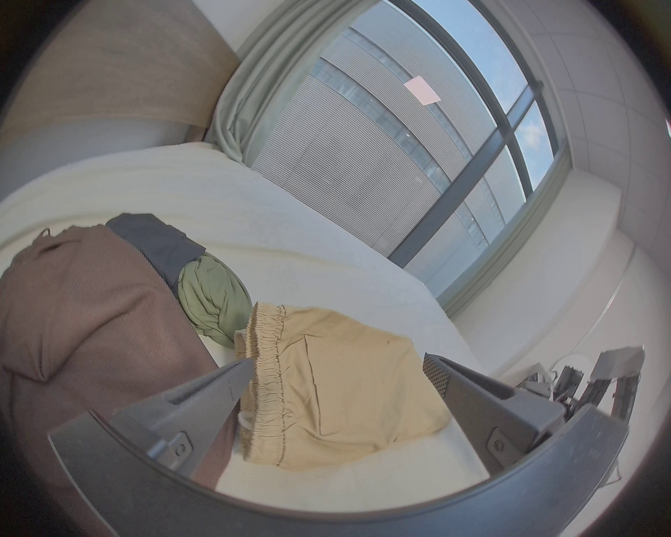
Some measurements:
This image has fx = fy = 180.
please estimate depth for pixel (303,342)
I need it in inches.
About 8.6 inches.
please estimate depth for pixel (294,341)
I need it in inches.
About 8.2 inches.
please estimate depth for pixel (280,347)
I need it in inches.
About 7.1 inches.
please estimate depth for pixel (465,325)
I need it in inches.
About 67.2 inches.
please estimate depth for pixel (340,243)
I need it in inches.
About 32.8 inches.
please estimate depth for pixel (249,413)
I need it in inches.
About 4.9 inches.
